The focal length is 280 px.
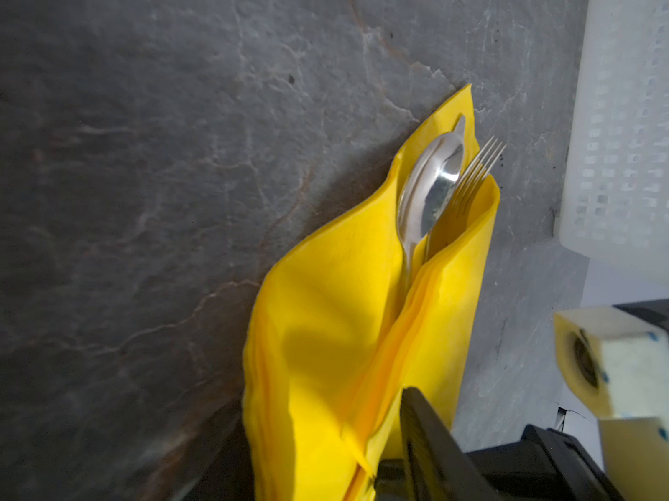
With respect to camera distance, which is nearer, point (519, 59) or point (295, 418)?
point (295, 418)

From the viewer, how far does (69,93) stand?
0.182 ft

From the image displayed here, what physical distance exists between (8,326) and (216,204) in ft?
0.15

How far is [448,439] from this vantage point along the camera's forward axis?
7.1cm

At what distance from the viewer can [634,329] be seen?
3.70 inches

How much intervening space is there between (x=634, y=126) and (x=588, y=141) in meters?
0.03

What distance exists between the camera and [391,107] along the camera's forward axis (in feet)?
0.37

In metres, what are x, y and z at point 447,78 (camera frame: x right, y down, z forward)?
(0.054, -0.077, 0.133)

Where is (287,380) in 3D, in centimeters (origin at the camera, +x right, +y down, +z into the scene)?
(-1.5, 4.0, 9.3)

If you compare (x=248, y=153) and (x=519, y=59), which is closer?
(x=248, y=153)

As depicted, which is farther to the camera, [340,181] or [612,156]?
[612,156]

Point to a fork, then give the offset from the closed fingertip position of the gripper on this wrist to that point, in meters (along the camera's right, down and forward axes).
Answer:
[476,173], offset (0.077, -0.088, 0.056)

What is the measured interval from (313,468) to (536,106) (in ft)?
0.85

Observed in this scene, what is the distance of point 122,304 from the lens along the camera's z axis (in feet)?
0.22

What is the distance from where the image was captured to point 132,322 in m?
0.07

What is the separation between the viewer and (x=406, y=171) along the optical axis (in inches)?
4.55

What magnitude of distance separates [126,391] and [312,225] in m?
0.07

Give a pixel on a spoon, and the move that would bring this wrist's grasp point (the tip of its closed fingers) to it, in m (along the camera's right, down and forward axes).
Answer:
(436,182), offset (0.041, -0.075, 0.017)

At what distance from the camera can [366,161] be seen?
10.9cm
